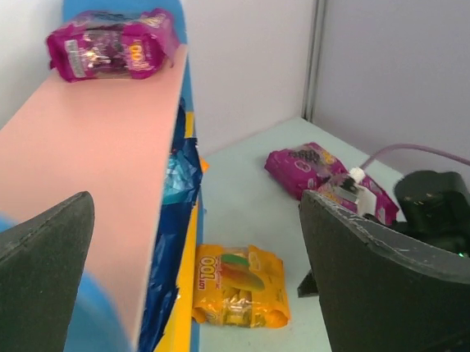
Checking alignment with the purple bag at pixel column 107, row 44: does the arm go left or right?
left

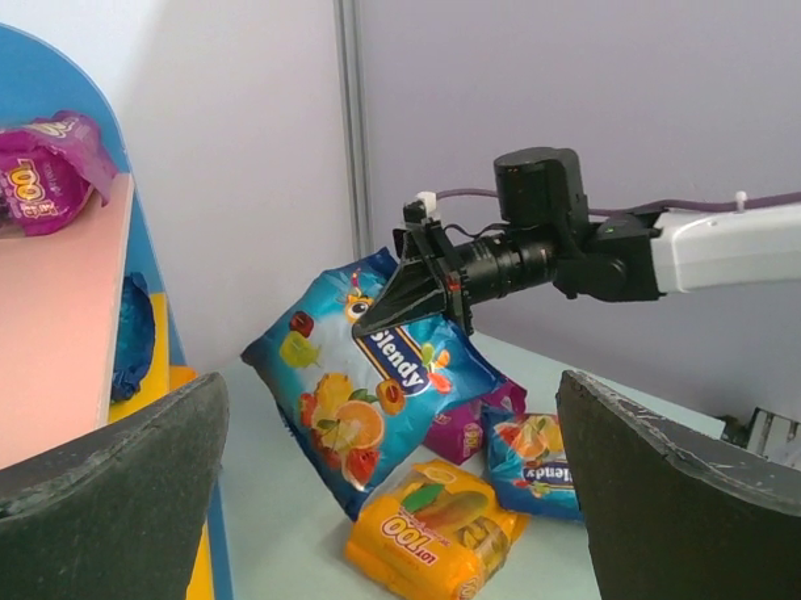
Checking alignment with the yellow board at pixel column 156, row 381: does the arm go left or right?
left

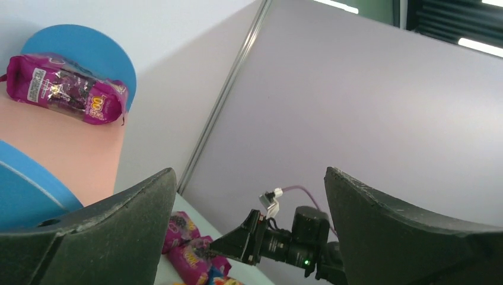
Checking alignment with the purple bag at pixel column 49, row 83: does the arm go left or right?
left

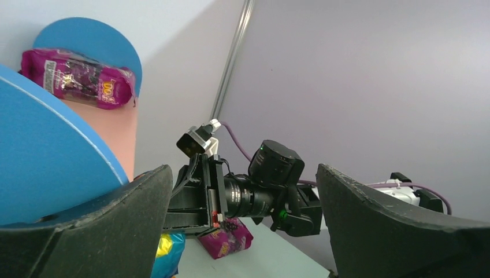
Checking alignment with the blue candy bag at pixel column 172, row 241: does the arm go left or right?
left

